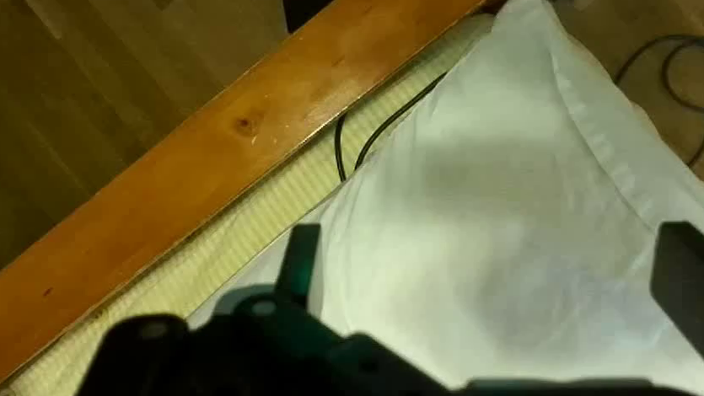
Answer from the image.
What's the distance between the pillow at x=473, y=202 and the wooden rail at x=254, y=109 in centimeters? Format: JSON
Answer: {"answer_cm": 17.3}
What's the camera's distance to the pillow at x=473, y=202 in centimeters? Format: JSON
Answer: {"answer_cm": 38.1}
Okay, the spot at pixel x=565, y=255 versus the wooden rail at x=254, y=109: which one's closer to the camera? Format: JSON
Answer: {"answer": "spot at pixel x=565, y=255"}
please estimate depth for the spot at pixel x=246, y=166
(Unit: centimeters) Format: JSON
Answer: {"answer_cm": 45.1}
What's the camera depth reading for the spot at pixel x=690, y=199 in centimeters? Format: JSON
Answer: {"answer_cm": 39.8}
